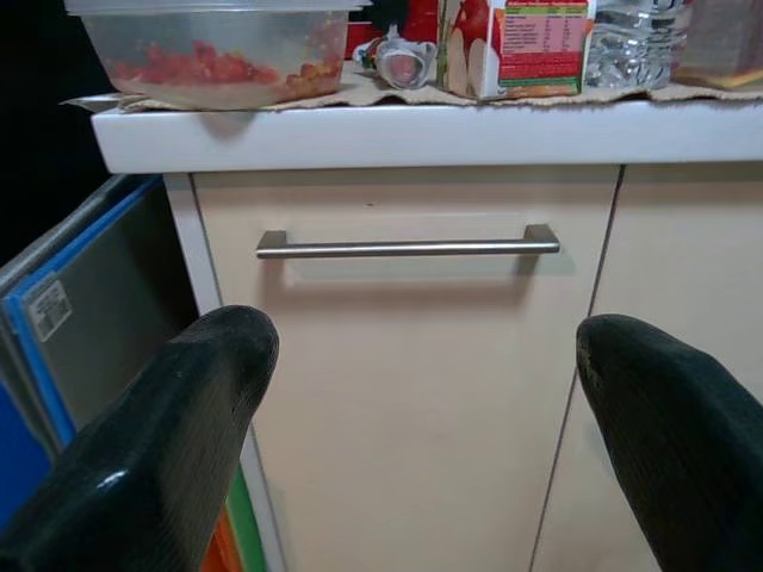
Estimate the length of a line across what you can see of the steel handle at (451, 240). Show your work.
Real size ≈ 20.1 cm
Edges: (257, 244), (557, 239)
Apparent size = sqrt((557 - 257)^2 + (244 - 239)^2) = 300 px
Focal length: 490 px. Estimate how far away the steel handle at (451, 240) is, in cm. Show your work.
Depth = focal length * real size / apparent size = 490 * 20.1 / 300 = 32.8 cm
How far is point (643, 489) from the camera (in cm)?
7.7
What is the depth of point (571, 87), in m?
0.290
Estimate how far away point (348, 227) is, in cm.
34.0
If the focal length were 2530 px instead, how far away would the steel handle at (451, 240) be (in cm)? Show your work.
Depth = focal length * real size / apparent size = 2530 * 20.1 / 300 = 169.5 cm
